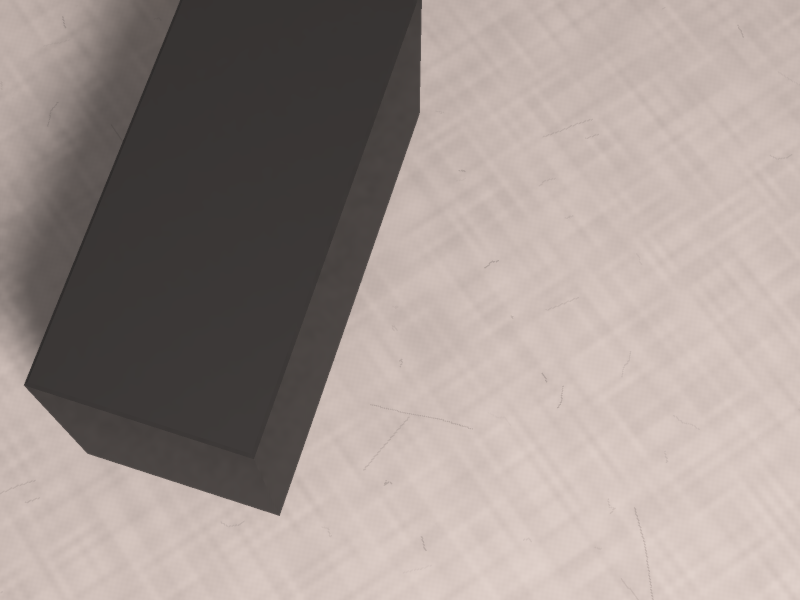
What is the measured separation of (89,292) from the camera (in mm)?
345

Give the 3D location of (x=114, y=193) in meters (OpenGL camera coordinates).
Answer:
(-0.063, 0.024, -0.352)

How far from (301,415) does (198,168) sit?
69mm

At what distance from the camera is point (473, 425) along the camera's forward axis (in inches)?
16.14

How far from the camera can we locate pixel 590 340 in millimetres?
417

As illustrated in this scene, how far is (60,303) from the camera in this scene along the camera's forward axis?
0.344 metres

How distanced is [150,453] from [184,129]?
77 mm

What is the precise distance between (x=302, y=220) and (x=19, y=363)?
10.8cm

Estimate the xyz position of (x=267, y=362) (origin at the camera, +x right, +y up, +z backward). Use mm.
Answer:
(-28, -13, -340)

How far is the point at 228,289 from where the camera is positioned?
34.5cm

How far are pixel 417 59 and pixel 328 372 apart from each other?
3.29 inches

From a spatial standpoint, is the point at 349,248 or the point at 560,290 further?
the point at 560,290

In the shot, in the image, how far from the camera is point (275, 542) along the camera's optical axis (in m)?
0.401

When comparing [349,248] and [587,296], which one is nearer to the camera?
[349,248]

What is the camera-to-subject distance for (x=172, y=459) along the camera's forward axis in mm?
371

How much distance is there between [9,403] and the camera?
41.2 cm

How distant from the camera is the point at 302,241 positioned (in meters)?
0.348

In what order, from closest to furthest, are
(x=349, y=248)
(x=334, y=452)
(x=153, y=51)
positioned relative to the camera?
(x=349, y=248), (x=334, y=452), (x=153, y=51)

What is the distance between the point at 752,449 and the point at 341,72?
0.146 metres

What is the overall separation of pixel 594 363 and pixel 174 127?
130 millimetres

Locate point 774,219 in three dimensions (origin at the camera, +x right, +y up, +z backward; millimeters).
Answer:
(101, 22, -426)

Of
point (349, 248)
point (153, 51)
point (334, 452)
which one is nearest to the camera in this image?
point (349, 248)

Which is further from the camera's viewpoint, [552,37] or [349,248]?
[552,37]
